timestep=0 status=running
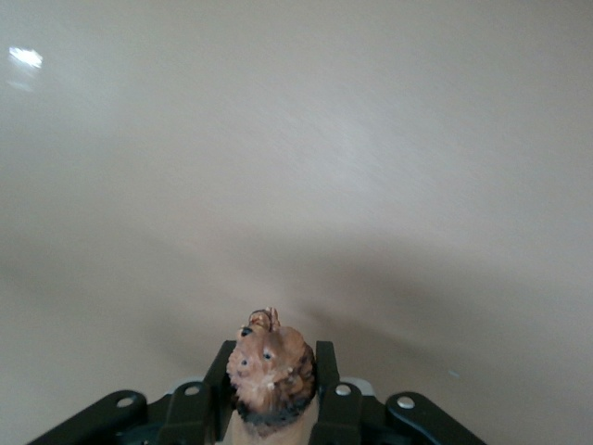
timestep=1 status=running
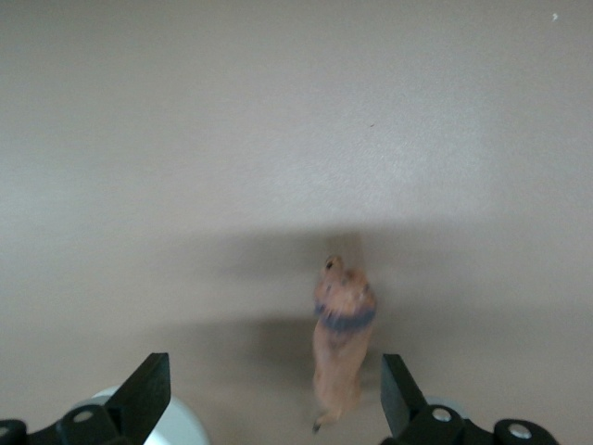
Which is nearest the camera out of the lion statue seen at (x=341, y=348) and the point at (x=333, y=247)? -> I'd say the lion statue seen at (x=341, y=348).
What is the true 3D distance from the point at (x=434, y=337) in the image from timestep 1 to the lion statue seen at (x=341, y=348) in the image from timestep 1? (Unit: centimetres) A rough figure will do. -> It comes to 8 centimeters.
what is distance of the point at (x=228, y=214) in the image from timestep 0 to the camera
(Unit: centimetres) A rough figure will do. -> Maybe 27 centimeters.
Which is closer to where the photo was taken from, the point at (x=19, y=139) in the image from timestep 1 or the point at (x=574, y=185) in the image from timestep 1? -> Closer: the point at (x=574, y=185) in the image from timestep 1
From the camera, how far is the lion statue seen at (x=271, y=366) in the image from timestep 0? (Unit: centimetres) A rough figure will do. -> Around 12 centimeters.
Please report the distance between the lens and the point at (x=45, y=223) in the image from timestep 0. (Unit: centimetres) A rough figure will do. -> About 30 centimeters.
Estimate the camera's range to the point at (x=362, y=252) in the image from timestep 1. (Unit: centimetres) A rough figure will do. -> Its depth is about 24 centimeters.
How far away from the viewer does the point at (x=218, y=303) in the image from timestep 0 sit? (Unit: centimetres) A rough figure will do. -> The point at (x=218, y=303) in the image from timestep 0 sits about 27 centimeters away.
